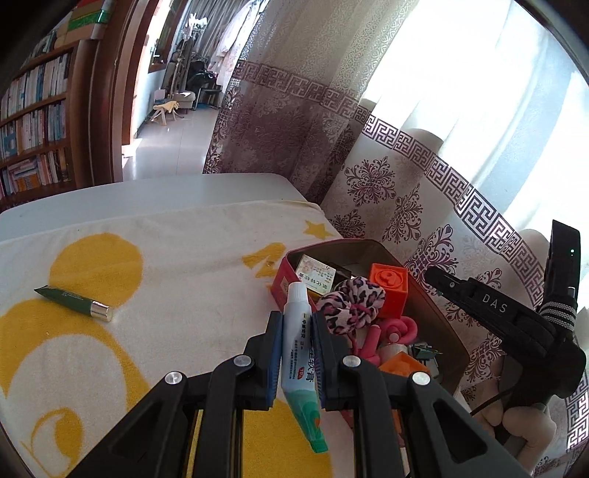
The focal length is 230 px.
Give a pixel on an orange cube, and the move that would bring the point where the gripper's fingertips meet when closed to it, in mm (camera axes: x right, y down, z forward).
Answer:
[390, 291], offset (112, 4, 127)

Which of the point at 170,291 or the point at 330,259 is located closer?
the point at 170,291

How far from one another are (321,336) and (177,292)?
0.203 metres

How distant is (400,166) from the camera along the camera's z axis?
44.7cm

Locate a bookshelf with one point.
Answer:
[33,125]

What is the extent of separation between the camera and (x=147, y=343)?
0.585 ft

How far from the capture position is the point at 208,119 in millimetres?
2898

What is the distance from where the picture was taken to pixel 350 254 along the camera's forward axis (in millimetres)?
344

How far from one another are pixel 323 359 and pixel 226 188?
0.418 meters

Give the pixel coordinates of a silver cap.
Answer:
[101, 311]

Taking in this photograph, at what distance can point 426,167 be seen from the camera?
37.3 cm

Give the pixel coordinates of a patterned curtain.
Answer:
[405, 191]

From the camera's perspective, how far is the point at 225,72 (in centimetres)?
197.4

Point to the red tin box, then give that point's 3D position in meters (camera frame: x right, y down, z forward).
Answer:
(431,307), at (0.190, 0.069, 0.277)

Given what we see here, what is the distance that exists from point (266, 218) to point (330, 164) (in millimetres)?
246

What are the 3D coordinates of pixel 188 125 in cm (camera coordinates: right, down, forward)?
(-154.2, -188.1, 251.0)

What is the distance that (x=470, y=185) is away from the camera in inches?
9.88

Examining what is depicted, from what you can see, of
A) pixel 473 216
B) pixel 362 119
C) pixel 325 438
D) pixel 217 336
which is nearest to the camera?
pixel 325 438

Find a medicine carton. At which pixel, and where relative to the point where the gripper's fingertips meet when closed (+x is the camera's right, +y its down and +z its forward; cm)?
[316,276], offset (2.1, -1.5, 12.6)

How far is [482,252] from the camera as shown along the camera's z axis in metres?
0.247

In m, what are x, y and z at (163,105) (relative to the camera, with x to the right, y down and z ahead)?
(-1.796, -2.048, 2.093)

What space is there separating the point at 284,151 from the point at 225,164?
5.57 inches
